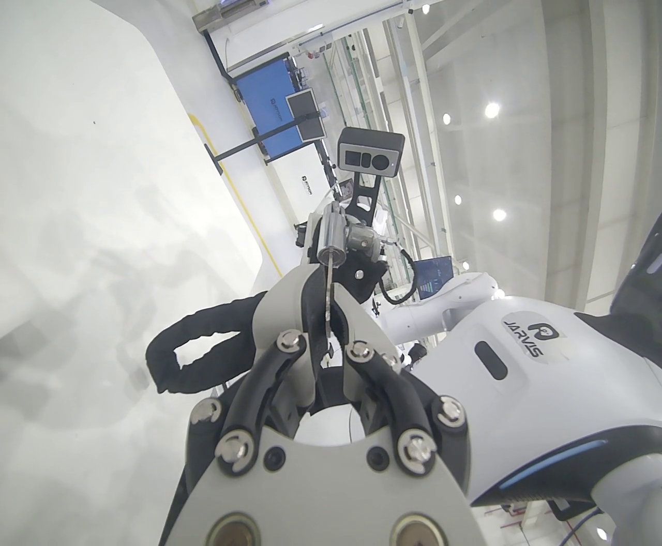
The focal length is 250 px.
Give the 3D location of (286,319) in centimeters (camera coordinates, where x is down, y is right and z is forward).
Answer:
(1.5, -1.7, 10.7)

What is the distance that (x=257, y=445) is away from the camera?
60 millimetres

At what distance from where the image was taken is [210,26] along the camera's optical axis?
2.99 meters

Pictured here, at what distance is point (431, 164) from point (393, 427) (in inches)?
219.70

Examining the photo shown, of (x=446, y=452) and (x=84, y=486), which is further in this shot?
(x=84, y=486)

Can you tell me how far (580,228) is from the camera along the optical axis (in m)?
3.87

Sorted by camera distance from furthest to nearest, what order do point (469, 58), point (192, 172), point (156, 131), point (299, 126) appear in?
point (469, 58), point (299, 126), point (192, 172), point (156, 131)

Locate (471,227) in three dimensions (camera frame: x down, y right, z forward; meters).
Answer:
(-1.190, 3.087, 5.165)

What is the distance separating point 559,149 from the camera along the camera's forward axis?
11.137 ft

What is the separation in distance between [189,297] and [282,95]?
14.190ft

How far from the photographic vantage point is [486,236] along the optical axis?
496.6 cm

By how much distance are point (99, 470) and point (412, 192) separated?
20.799 feet

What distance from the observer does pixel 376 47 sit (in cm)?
421.8

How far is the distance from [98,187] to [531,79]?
5023 mm

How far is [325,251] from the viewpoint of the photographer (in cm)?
16.6

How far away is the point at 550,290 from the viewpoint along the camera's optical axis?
4512 mm

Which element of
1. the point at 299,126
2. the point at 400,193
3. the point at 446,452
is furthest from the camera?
the point at 400,193

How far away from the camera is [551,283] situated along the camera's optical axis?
4.44 metres

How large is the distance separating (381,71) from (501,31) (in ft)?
6.71

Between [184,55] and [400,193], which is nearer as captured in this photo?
[184,55]

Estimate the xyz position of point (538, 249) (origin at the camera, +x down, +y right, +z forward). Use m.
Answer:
(-0.605, 3.774, 4.226)

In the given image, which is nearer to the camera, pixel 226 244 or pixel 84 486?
pixel 84 486

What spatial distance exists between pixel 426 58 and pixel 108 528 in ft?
19.70
